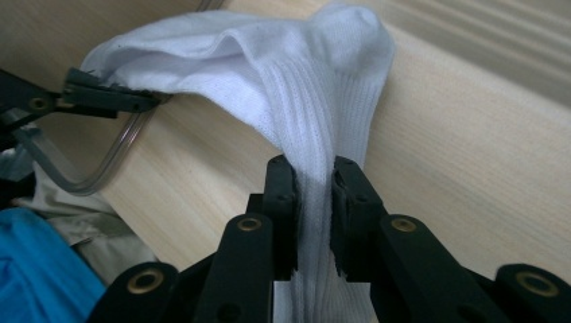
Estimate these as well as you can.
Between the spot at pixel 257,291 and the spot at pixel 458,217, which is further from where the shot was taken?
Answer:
the spot at pixel 458,217
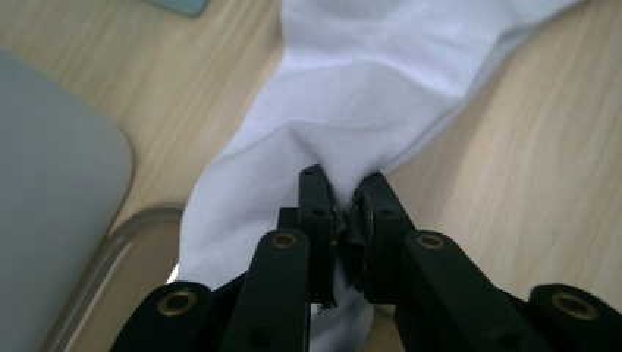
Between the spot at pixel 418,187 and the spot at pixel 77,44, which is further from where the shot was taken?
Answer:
the spot at pixel 77,44
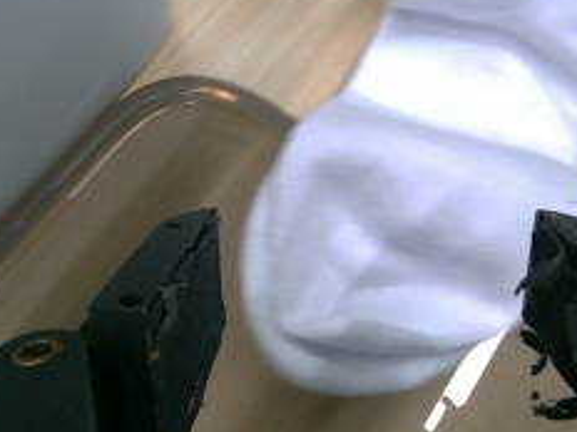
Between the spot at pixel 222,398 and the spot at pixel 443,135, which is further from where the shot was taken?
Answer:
the spot at pixel 443,135
